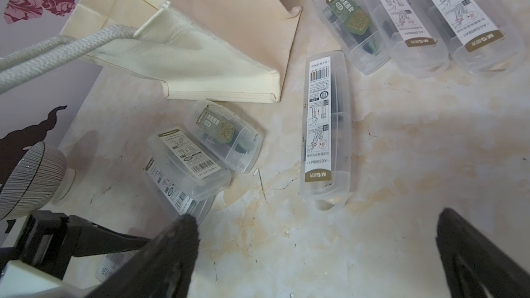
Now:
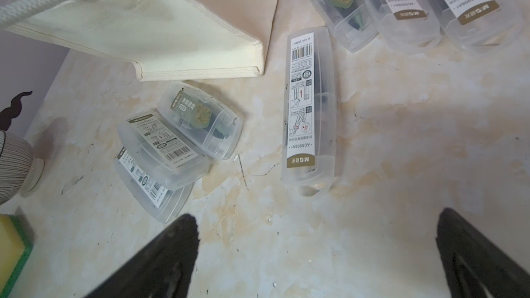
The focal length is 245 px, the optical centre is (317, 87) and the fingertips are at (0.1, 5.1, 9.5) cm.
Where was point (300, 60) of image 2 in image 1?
[317, 81]
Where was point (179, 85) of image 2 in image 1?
[204, 102]
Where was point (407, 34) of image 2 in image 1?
[417, 59]
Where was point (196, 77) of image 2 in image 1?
[218, 98]
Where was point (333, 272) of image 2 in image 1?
[348, 284]
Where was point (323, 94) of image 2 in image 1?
[339, 113]
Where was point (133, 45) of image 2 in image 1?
[163, 68]
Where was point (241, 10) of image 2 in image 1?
[261, 40]
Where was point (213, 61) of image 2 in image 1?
[234, 85]
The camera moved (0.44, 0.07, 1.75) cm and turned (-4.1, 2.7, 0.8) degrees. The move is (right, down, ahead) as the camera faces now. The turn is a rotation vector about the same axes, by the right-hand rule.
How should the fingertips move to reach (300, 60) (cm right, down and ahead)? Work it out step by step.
Match in image 1: (317, 81)
Lens distortion: small
With the camera's turn undone = (317, 81) rotated by (4.1, -2.7, -0.8) degrees = (305, 63)
Disparity in x = 305 - 300 = 5 px, too small to triangulate
Depth by eye ≈ 22.3 cm
Right of the camera ≈ -1.6 cm
Down from the camera ≈ -2.3 cm
From the fingertips = (right, down, depth) - fingertips = (-1.6, -2.3, 22.3) - (0.1, 5.1, 9.5) = (-1.7, -7.4, 12.8) cm
Would closing now pinch that exact spot? no
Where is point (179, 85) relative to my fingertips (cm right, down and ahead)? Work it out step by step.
Match in image 1: (204, 102)
Lens distortion: small
With the camera's turn undone = (204, 102) rotated by (4.1, -2.7, -0.8) degrees = (190, 86)
Disparity in x = 190 - 179 = 11 px
Pixels from centre = 190 - 317 = -127 px
Depth = (focal length · move right - pixels from centre · move ahead) / disparity = (245 · 0.44 - (-127) · 1.75) / 11 = (107.8 - (-222.25)) / 11 = 330.05 / 11 = 30.0 cm
Right of the camera = (x - centre x) · depth / focal length = (179 - 317) · 30.0 / 245 = -16.9 cm
Down from the camera = (y - centre y) · depth / focal length = (85 - 87) · 30.0 / 245 = -0.2 cm
From the fingertips = (right, down, depth) - fingertips = (-16.9, -0.2, 30.0) - (0.1, 5.1, 9.5) = (-17.0, -5.3, 20.5) cm
Would closing now pinch that exact spot? no
